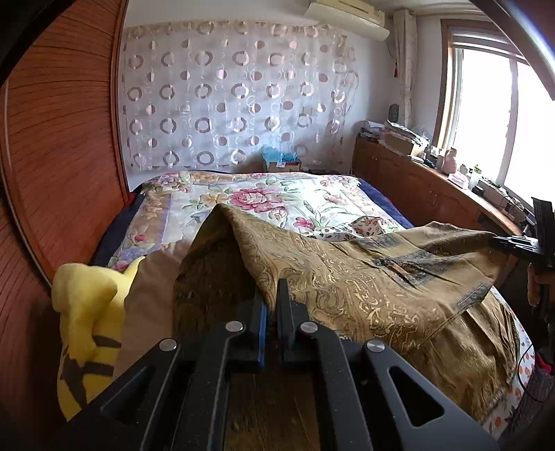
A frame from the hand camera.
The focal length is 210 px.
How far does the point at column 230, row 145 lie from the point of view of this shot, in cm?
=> The camera is 179.5 cm from the point at column 230, row 145.
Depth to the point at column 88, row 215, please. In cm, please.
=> Estimated at 57.7 cm.
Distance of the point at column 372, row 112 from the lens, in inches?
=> Depth: 73.2 in.
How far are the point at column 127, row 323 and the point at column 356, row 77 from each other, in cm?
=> Looks like 240.6 cm.
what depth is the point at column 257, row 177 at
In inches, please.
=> Approximately 51.3 in.
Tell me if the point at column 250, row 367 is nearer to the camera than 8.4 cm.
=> Yes.
